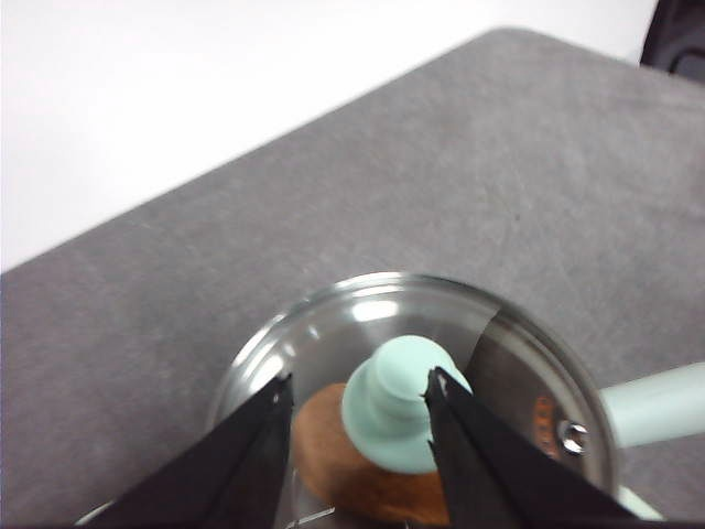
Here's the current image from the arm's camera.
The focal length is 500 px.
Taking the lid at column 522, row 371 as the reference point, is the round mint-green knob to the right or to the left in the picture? left
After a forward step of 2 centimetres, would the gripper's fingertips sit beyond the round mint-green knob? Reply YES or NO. NO
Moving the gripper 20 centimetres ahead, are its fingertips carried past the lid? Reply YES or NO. YES
